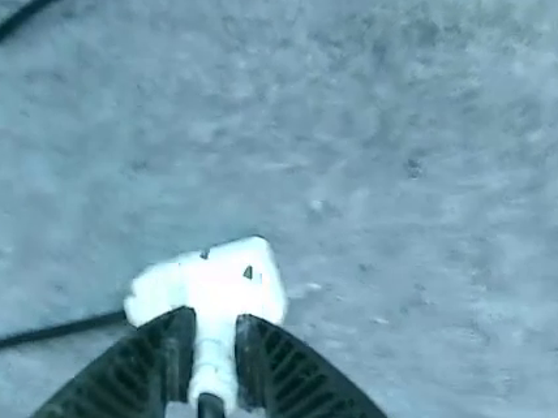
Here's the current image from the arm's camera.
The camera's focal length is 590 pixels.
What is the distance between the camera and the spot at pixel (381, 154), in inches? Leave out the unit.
8.0
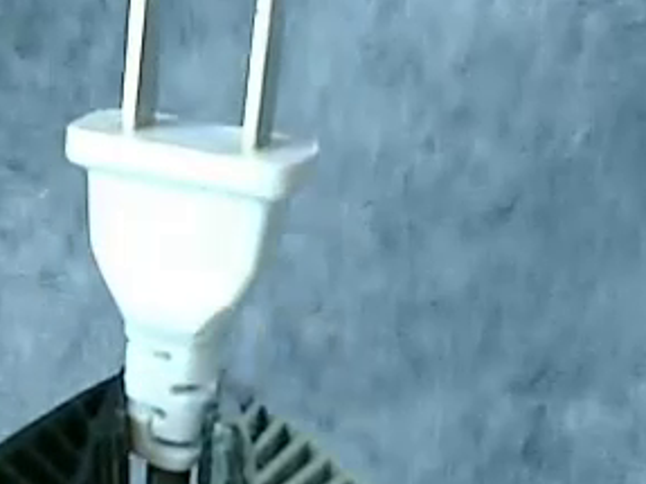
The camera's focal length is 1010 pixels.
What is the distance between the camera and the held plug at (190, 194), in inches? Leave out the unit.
4.3
